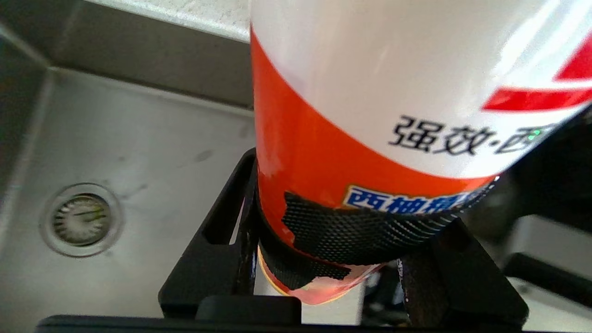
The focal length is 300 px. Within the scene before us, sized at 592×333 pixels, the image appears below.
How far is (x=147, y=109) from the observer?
1.757 ft

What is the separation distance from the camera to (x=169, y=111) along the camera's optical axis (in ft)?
1.778

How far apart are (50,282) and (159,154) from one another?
0.257 m

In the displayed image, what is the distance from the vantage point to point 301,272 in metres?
0.100

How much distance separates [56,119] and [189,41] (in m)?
0.307

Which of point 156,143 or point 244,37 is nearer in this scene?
point 244,37

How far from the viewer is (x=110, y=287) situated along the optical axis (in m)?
0.480

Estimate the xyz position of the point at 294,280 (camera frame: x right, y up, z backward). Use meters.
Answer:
(-0.001, -0.040, -0.109)

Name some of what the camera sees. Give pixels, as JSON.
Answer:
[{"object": "bottle", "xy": [369, 92]}]

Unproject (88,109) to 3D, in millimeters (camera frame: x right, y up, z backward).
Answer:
(-363, 105, -516)

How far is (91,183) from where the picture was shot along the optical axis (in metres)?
0.498

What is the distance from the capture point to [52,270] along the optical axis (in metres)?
0.468

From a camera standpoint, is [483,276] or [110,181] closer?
[483,276]

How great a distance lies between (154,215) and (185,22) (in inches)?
12.50

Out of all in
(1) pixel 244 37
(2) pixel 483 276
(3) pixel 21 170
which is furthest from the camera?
(3) pixel 21 170

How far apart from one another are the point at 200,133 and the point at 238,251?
1.631 feet

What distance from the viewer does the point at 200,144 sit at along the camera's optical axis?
0.544 m

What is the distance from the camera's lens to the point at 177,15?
1.157 ft
